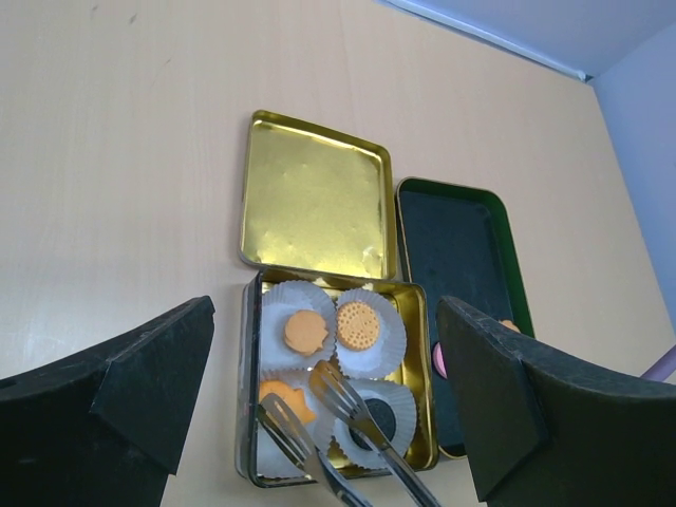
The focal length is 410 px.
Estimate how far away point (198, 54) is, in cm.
44.1
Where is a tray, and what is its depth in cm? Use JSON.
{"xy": [318, 182], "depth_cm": 46.0}
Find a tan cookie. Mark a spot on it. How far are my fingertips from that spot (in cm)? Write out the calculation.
Where the fingertips would meet: pixel (324, 304), depth ≈ 14.9 cm
Tan cookie: pixel (357, 319), depth ≈ 41.2 cm
Ahead = object depth − fingertip depth = 41.2 − 14.9 = 26.3 cm
Right of the fingertips ≈ 2.2 cm
Down from the fingertips ≈ 4.3 cm
Distance = √(ahead² + right² + down²) = √(26.3² + 2.2² + 4.3²) = 26.7 cm
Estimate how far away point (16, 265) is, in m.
0.312
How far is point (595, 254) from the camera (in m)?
0.665
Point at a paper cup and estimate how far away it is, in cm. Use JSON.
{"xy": [376, 361], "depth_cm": 41.2}
